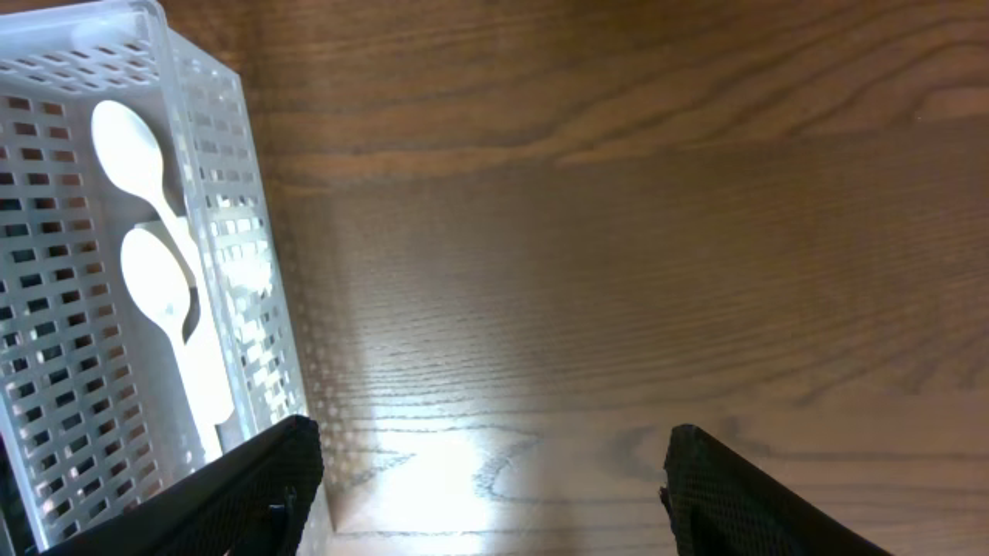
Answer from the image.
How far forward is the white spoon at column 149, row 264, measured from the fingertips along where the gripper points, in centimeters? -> The white spoon at column 149, row 264 is 20.6cm ahead.
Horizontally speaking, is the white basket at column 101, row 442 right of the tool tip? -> No
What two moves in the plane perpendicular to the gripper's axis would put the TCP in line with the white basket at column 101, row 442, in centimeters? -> You'd move 23.2cm left and 14.1cm down.
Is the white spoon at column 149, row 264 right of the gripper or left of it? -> Looks like left.
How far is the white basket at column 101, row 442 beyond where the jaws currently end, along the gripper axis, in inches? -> 6.0in ahead.
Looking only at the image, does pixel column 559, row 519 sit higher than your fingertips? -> No.
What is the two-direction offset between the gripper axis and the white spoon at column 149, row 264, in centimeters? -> It's 21.0cm left and 4.9cm down in the gripper's frame.
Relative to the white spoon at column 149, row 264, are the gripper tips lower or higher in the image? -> In the image, the gripper tips appear lower than the white spoon at column 149, row 264.
